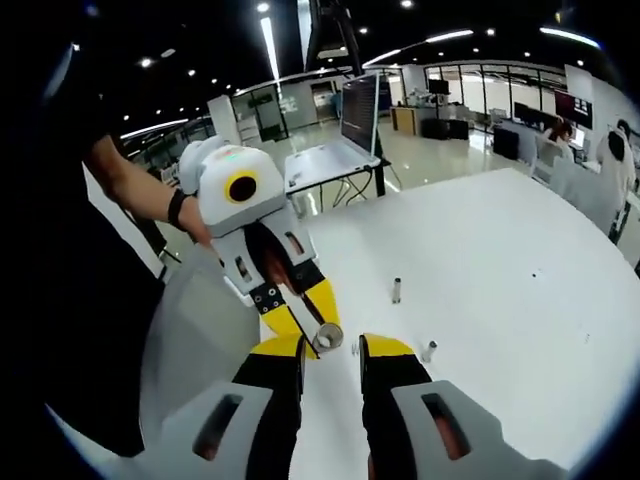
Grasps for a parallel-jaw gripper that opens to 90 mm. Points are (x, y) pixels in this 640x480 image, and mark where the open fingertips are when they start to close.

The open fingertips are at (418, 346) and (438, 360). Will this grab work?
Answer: Yes

